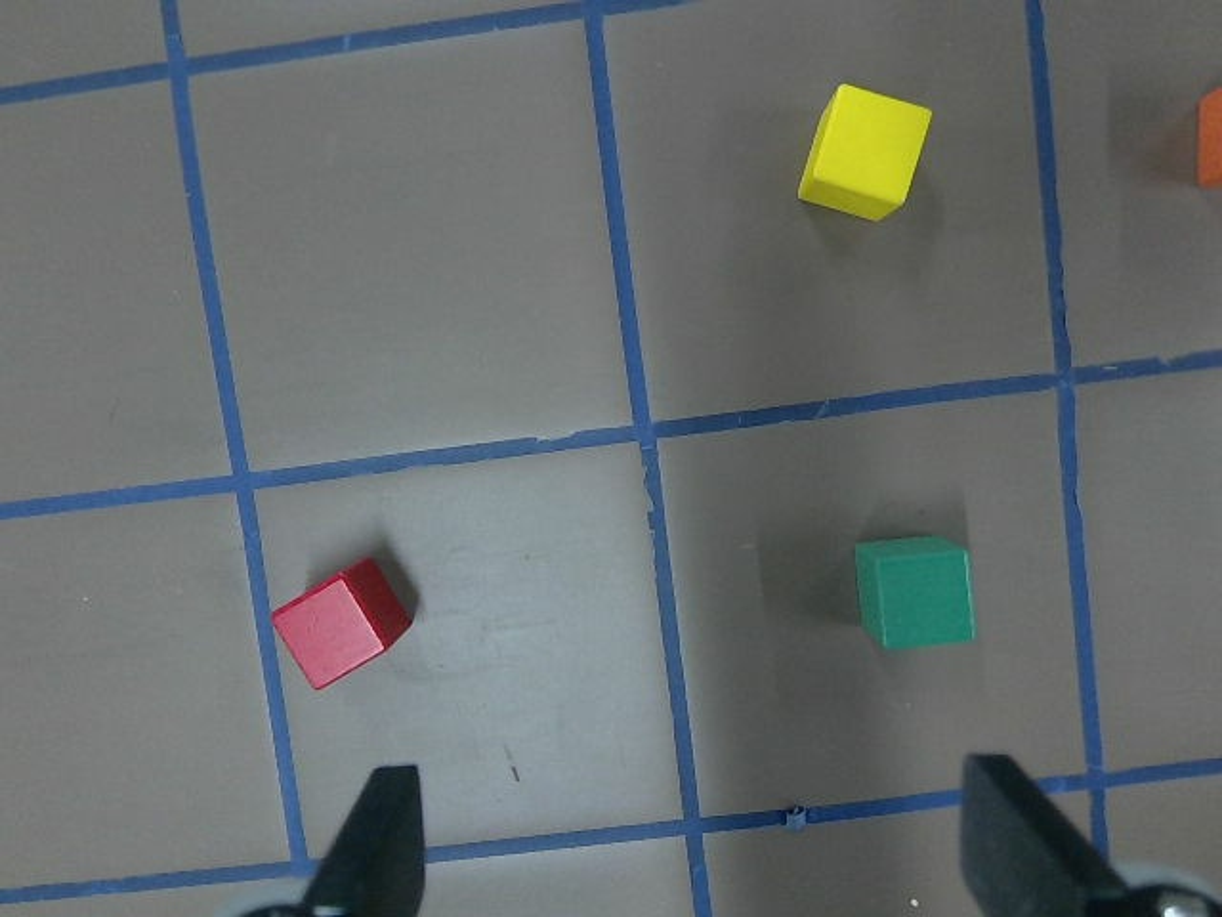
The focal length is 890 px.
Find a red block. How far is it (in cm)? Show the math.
Location: (346, 621)
Opposite edges: (292, 653), (392, 593)
Apparent size = sqrt((392 - 292)^2 + (653 - 593)^2) = 117 px
Physical size ≈ 6.2 cm
Depth = focal length * physical size / apparent size = 890 * 6.2 / 117 = 47.2 cm
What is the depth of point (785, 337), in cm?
50.3
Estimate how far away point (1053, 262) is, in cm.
49.4
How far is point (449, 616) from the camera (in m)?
0.525
